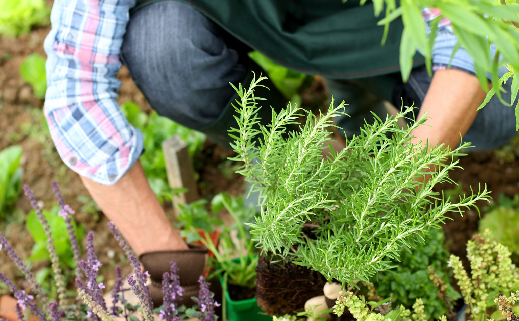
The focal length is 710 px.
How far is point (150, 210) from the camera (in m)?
1.167
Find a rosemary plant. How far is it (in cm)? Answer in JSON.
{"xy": [342, 188], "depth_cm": 93.4}
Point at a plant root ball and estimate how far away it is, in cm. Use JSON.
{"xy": [285, 286], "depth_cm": 100.5}
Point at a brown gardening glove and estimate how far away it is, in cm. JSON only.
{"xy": [186, 271], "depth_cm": 112.7}
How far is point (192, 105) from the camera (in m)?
1.230
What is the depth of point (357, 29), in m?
1.255
